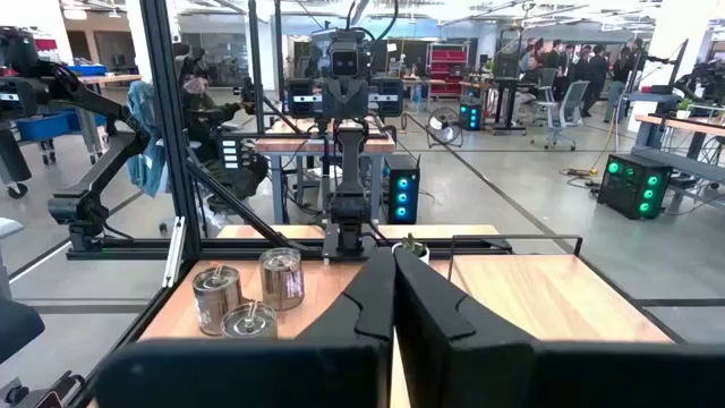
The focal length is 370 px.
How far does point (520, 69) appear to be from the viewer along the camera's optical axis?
5.497m

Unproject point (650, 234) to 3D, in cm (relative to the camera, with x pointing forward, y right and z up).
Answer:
(292.2, 232.8, -26.4)

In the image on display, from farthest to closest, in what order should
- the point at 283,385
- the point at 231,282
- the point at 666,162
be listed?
1. the point at 666,162
2. the point at 231,282
3. the point at 283,385

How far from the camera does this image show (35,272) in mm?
2343

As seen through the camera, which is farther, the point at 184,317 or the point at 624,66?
the point at 624,66

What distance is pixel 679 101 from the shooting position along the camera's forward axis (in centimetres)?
312.4

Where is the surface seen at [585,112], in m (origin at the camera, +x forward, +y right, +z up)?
(5.780, 3.551, 1.404)

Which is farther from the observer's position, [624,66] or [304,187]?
[624,66]

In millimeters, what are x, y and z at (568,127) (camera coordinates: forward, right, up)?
(5931, 3363, 1199)

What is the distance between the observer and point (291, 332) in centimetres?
62.1

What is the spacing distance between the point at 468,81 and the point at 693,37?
2.627 meters

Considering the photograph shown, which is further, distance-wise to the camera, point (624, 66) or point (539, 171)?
point (624, 66)

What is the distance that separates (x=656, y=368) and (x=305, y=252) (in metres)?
0.830

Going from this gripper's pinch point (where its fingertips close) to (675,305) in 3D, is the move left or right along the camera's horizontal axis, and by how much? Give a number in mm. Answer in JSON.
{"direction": "right", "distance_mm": 1781}

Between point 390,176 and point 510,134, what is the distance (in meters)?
4.268

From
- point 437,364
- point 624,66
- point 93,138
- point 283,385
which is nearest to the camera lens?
point 283,385

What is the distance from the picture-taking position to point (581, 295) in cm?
47.9

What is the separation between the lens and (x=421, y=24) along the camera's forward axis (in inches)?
207.56

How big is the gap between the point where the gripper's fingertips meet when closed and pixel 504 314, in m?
0.388

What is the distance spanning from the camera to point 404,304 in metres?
0.084

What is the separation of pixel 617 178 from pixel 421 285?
159.94 inches

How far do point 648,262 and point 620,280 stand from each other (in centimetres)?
40.9

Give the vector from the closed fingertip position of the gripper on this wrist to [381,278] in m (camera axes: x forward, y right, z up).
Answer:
(-0.027, -0.006, 0.001)

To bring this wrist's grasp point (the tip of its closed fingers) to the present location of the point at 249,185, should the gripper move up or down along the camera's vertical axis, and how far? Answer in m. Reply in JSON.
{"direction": "up", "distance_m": 0.120}

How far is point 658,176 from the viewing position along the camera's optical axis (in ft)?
10.111

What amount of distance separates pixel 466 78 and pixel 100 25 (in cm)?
514.0

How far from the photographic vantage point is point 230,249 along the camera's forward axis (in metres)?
0.857
